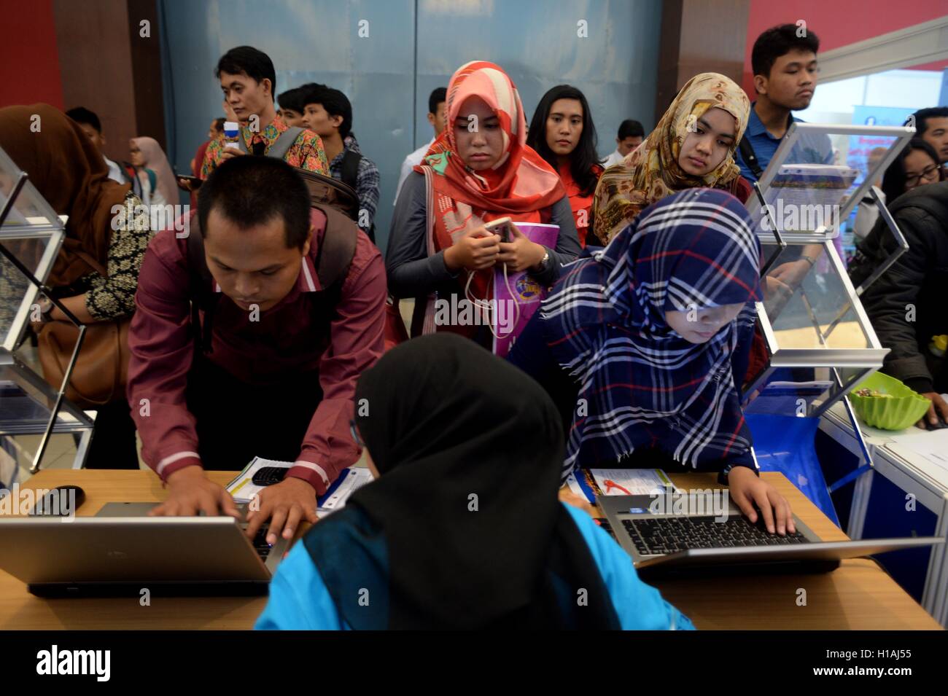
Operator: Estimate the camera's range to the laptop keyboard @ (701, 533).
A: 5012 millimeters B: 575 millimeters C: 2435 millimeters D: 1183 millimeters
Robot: D
